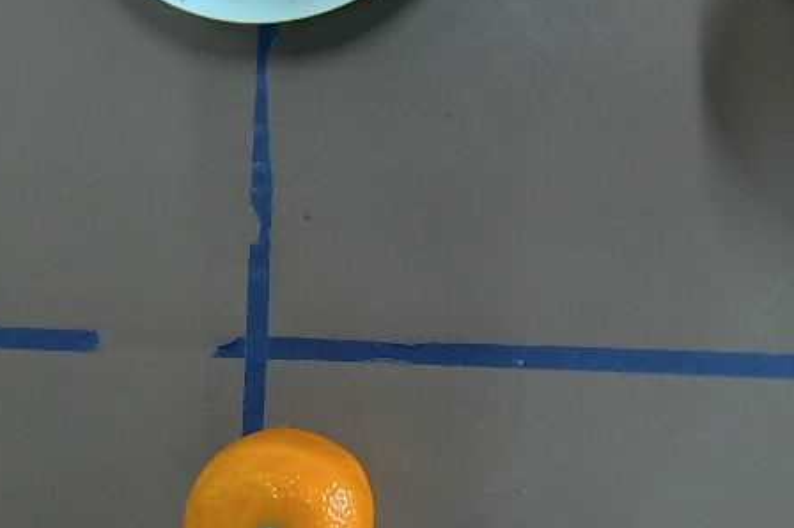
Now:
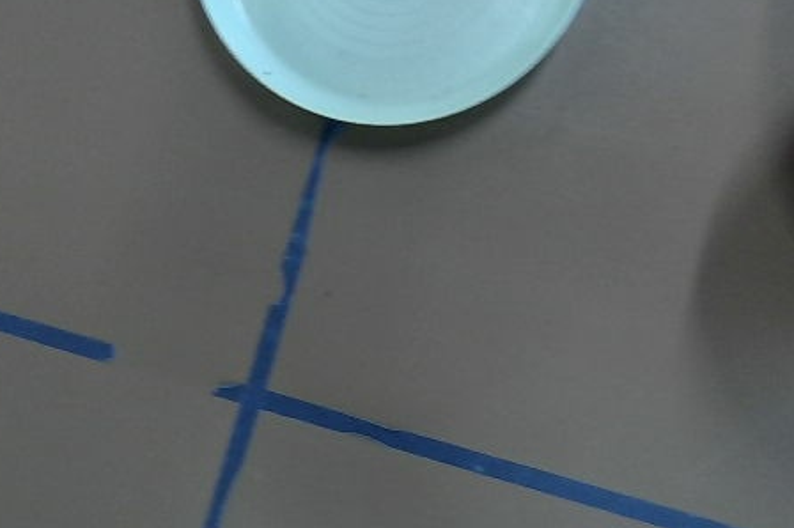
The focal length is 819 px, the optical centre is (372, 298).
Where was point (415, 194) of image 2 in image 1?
[373, 86]
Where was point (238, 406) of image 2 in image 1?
[243, 362]
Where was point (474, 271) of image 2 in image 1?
[457, 151]
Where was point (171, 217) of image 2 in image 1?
[124, 182]
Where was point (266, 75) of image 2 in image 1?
[184, 1]
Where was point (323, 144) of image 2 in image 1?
[262, 61]
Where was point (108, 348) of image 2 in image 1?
[94, 335]
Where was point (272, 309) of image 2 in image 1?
[252, 249]
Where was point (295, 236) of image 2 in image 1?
[258, 166]
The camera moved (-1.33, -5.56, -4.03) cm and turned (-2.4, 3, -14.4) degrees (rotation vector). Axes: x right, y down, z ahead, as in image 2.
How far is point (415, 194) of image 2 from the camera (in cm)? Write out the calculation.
Same point in image 1: (373, 86)
Lens distortion: small
With the camera's turn undone = (373, 86) rotated by (2.4, -3, 14.4) degrees = (388, 51)
Parallax in y = 51 − 194 = -143 px
Pixels from centre = 51 − 298 = -247 px
Depth = (focal length × move down − pixels from centre × move ahead) / parallax = (819 × (-5.56) − (-247) × (-4.03)) / (-143) = (-4553.64 − 995.41) / (-143) = -5549.05 / (-143) = 38.8 cm
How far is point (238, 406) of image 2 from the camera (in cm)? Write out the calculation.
Same point in image 1: (243, 362)
Lens distortion: small
With the camera's turn undone = (243, 362) rotated by (2.4, -3, 14.4) degrees = (192, 289)
Parallax in y = 289 − 406 = -117 px
Pixels from centre = 289 − 298 = -9 px
Depth = (focal length × move down − pixels from centre × move ahead) / parallax = (819 × (-5.56) − (-9) × (-4.03)) / (-117) = (-4553.64 − 36.27) / (-117) = -4589.91 / (-117) = 39.2 cm
